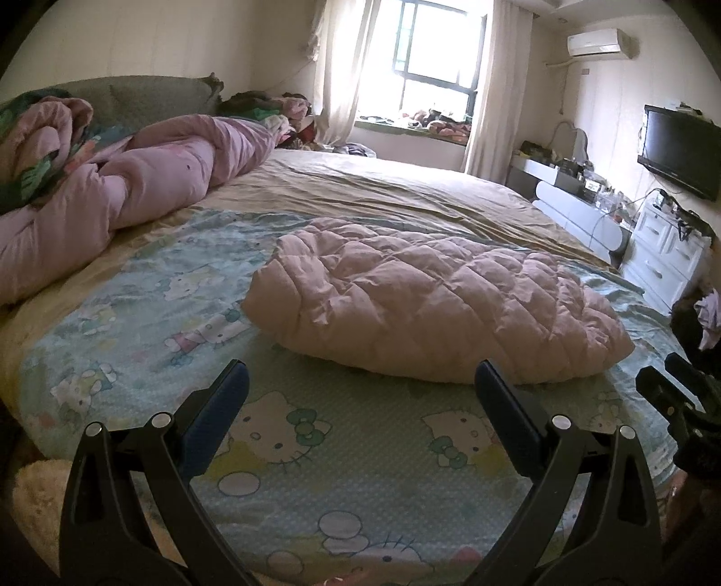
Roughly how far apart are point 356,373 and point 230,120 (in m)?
1.12

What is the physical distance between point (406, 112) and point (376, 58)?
35.37 inches

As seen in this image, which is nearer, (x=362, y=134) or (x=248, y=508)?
(x=248, y=508)

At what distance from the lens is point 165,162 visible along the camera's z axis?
0.56 metres

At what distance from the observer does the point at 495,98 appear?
2.09 m

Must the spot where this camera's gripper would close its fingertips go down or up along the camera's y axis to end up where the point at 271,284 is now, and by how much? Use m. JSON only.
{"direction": "up", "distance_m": 0.038}

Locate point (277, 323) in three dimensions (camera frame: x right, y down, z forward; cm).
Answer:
(-7.9, 3.4, 25.6)

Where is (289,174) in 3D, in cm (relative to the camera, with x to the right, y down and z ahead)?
(-30.5, -48.5, 109.4)

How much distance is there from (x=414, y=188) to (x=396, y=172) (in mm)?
307

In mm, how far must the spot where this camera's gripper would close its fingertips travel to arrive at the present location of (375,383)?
175

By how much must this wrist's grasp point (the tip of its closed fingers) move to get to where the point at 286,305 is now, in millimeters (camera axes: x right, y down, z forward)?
(-69, -18, 125)

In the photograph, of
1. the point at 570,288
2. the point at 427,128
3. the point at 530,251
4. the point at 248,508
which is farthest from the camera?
the point at 427,128

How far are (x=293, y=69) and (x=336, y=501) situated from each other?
124.85 inches

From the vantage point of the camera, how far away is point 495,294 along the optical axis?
0.993 feet

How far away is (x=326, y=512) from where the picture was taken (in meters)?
0.17

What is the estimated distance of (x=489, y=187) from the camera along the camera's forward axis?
1.44 m

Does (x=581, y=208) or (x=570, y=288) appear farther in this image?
(x=581, y=208)

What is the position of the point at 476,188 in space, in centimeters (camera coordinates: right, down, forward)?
(63.1, -54.0, 134.9)

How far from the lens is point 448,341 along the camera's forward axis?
26.7 centimetres

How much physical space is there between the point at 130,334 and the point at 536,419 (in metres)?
0.44

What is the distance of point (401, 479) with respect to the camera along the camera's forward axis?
0.20 metres

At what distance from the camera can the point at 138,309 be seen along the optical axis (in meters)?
0.34

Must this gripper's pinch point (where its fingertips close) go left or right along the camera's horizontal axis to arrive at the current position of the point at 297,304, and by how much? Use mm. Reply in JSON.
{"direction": "left", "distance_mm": 59}

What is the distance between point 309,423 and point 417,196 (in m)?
0.90

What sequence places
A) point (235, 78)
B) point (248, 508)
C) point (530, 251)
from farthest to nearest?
point (235, 78)
point (530, 251)
point (248, 508)

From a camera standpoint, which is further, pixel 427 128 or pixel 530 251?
pixel 427 128

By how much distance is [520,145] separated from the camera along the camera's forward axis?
95.34 inches
